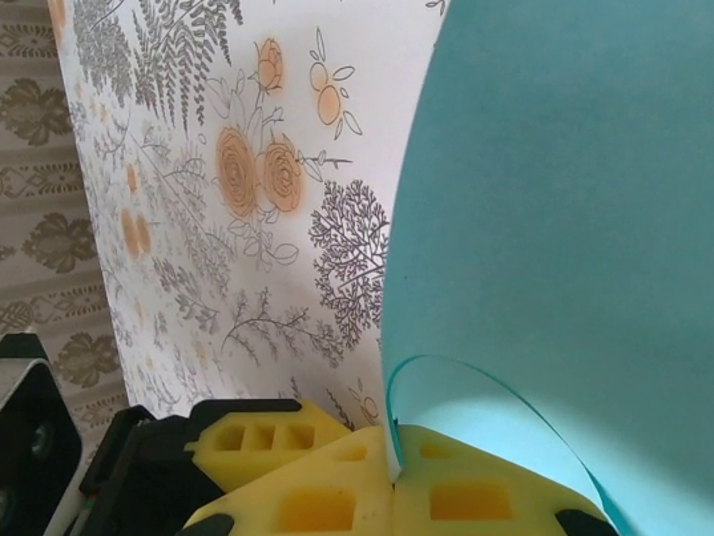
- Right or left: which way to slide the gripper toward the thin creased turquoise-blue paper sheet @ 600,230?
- Right!
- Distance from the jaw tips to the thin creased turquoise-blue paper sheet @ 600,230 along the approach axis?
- 1.9 cm in the pointing direction.
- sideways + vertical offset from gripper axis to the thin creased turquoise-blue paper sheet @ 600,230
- You'd move 3.9 cm right and 3.5 cm up.
